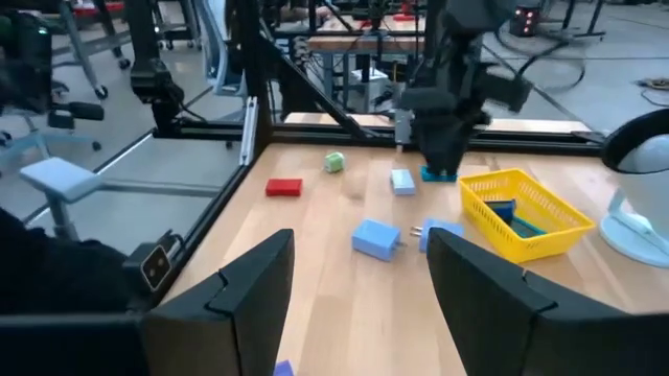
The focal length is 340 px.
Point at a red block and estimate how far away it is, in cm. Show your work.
Location: (282, 187)
Opposite edges: (266, 187), (301, 187)
Apparent size = 301 - 266 = 35 px
True size ~ 6.3 cm
Depth = focal length * true size / apparent size = 340 * 6.3 / 35 = 61.2 cm
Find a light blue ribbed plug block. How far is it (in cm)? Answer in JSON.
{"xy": [402, 184], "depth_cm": 59.5}
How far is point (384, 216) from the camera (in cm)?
54.7
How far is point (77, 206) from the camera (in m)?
2.034
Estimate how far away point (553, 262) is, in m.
0.451
